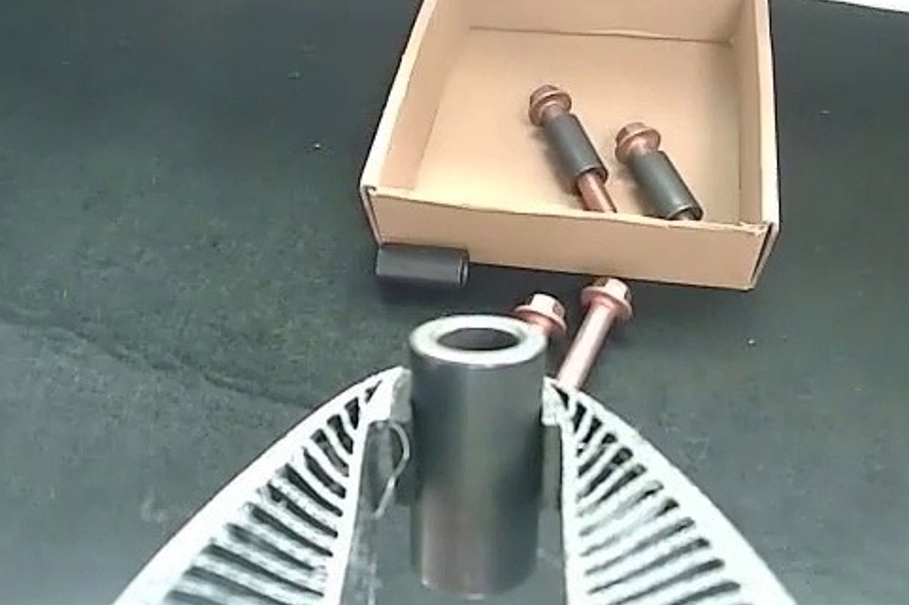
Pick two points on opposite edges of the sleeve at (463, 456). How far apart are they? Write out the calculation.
True size ~ 1.9 cm
Endpoints: (413, 456), (542, 456)
Apparent size = 542 - 413 = 129 px
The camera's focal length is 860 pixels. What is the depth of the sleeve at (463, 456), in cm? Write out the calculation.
Depth = focal length * true size / apparent size = 860 * 1.9 / 129 = 12.7 cm
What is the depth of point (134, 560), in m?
0.299
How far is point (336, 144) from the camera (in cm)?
42.0
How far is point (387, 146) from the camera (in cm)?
35.5
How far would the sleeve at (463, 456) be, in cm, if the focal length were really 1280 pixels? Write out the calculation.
Depth = focal length * true size / apparent size = 1280 * 1.9 / 129 = 18.9 cm
